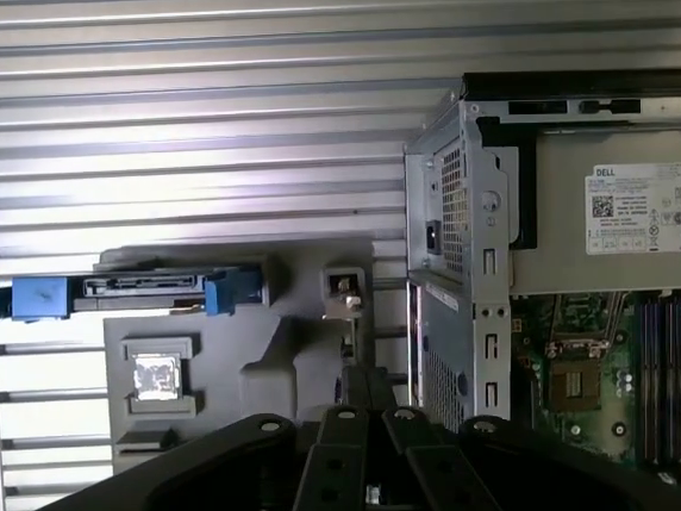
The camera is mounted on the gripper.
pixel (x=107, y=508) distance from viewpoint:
3.0 inches.
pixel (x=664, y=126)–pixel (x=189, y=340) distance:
12.9 inches.
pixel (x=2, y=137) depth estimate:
14.5 inches.
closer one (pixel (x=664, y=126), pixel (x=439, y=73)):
Pixel (x=664, y=126).
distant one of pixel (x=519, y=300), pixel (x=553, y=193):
Pixel (x=519, y=300).
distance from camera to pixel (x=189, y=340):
14.3 inches.
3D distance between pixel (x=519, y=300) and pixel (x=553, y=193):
6.4 inches.
